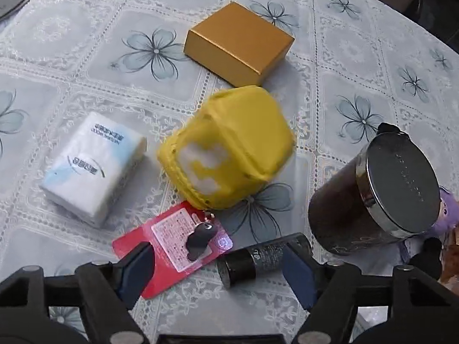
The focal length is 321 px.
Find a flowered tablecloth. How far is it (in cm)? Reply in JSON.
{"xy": [51, 31], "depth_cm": 29.4}
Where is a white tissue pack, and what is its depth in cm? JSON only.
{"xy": [94, 166], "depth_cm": 21.7}
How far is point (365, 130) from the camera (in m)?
0.35
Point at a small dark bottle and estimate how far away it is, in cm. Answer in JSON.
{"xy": [264, 260], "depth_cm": 22.8}
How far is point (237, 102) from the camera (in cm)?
20.0
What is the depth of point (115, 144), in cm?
22.8
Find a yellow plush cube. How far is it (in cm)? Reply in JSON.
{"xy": [229, 149], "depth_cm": 19.3}
